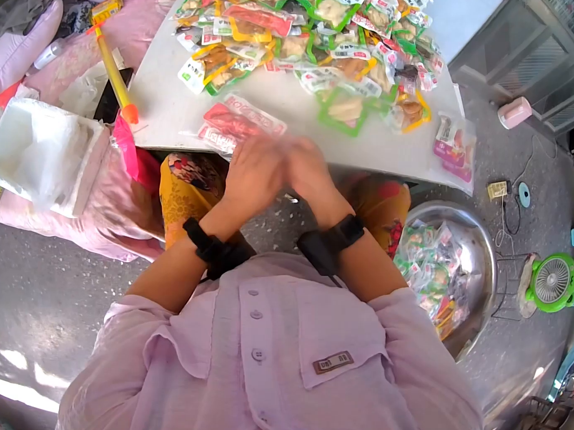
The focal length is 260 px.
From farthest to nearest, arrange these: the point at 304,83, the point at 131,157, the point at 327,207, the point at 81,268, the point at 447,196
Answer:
the point at 447,196 → the point at 81,268 → the point at 304,83 → the point at 131,157 → the point at 327,207

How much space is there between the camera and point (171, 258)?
310 millimetres

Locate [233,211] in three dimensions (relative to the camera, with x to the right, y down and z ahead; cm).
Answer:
(-7.2, -0.5, 34.4)

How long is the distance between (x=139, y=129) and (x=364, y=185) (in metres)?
0.490

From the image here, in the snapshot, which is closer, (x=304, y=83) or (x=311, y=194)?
(x=311, y=194)

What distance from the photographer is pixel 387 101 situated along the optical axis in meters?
0.457

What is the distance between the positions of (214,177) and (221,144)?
0.107 meters

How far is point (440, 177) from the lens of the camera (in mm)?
471

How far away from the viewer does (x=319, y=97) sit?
461mm

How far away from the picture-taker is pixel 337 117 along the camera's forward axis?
0.446 m

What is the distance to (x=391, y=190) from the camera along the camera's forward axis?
1.607 feet

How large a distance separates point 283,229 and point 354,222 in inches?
22.28

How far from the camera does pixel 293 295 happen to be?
288 millimetres

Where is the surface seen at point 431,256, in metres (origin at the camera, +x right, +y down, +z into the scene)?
(0.567, 0.161, 0.873)

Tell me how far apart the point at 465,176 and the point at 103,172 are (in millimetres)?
792

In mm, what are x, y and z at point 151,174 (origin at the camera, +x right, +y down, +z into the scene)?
(-324, -99, 546)

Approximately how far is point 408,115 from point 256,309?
0.482 meters

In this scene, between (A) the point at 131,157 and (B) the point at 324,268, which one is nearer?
(B) the point at 324,268

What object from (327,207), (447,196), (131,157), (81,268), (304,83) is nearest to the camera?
(327,207)

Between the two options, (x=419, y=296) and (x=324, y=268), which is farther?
(x=419, y=296)

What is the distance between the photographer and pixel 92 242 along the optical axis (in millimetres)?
433

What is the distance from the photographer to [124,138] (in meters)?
0.410

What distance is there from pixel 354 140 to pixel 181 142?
0.323m
